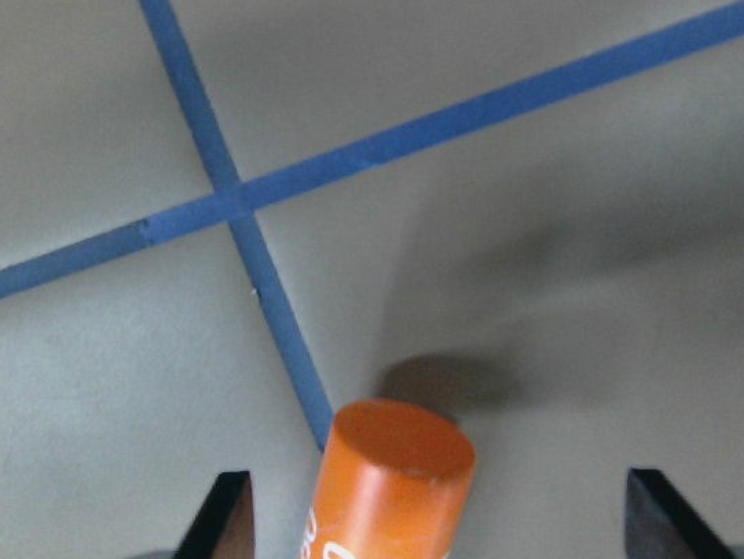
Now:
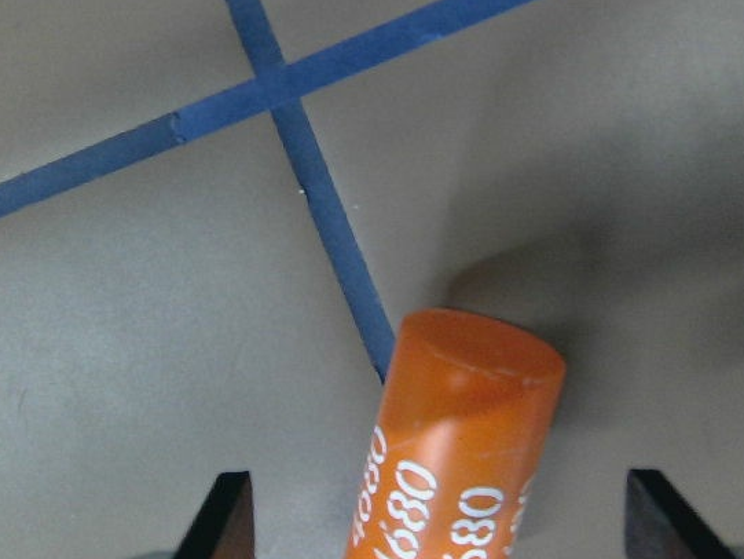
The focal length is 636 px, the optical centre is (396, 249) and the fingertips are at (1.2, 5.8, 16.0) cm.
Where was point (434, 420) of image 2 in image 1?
[355, 512]
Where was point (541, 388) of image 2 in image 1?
[450, 486]
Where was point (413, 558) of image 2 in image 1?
out of view
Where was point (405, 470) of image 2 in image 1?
[330, 551]
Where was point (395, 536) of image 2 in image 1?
out of view
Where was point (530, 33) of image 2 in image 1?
[453, 166]
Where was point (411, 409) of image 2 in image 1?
[337, 500]
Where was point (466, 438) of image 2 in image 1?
[383, 528]
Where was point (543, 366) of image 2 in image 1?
[455, 464]
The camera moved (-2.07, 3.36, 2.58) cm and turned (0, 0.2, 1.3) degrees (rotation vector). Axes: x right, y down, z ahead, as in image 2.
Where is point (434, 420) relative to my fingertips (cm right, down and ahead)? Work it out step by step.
Same point in image 1: (355, 512)
Lens distortion: small
Without the rotation = (355, 512) rotated by (0, -0.2, -1.3) degrees = (359, 513)
Parallax in y = 513 - 420 = 93 px
Pixels from centre = 513 - 249 = 264 px
Depth = (focal length * move down - pixels from centre * move ahead) / parallax = (636 * 3.36 - 264 * 2.58) / 93 = (2136.96 - 681.12) / 93 = 1455.84 / 93 = 15.7 cm
Right of the camera = (x - centre x) * depth / focal length = (434 - 396) * 15.7 / 636 = 0.9 cm
Down from the camera = (y - centre y) * depth / focal length = (420 - 249) * 15.7 / 636 = 4.2 cm
Offset = (right, down, depth) - fingertips = (0.9, 4.2, 15.7) - (1.2, 5.8, 16.0) = (-0.3, -1.6, -0.3) cm
Between the fingers? maybe
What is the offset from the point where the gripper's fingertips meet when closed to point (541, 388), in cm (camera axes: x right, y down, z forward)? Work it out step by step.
Same point in image 1: (450, 486)
Lens distortion: small
Without the rotation = (450, 486) rotated by (0, -0.2, -1.3) degrees = (453, 485)
Parallax in y = 485 - 388 = 97 px
Pixels from centre = 485 - 249 = 236 px
Depth = (focal length * move down - pixels from centre * move ahead) / parallax = (636 * 3.36 - 236 * 2.58) / 97 = (2136.96 - 608.88) / 97 = 1528.08 / 97 = 15.8 cm
Right of the camera = (x - centre x) * depth / focal length = (541 - 396) * 15.8 / 636 = 3.6 cm
Down from the camera = (y - centre y) * depth / focal length = (388 - 249) * 15.8 / 636 = 3.5 cm
Offset = (right, down, depth) - fingertips = (3.6, 3.5, 15.8) - (1.2, 5.8, 16.0) = (2.4, -2.3, -0.2) cm
Between the fingers? no
